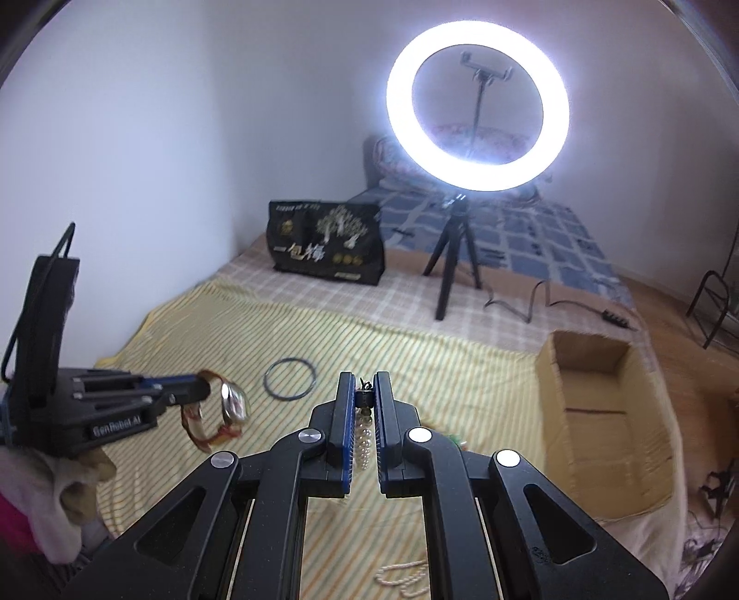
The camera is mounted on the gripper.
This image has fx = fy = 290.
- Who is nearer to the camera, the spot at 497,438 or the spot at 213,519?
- Pretty sure it's the spot at 213,519.
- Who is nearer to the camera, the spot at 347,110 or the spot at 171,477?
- Pretty sure it's the spot at 171,477.
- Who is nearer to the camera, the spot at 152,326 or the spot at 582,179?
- Pretty sure it's the spot at 152,326.
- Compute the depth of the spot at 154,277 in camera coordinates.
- I'd say 44.3 centimetres.
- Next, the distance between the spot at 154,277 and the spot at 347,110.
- It's about 87.9 centimetres.
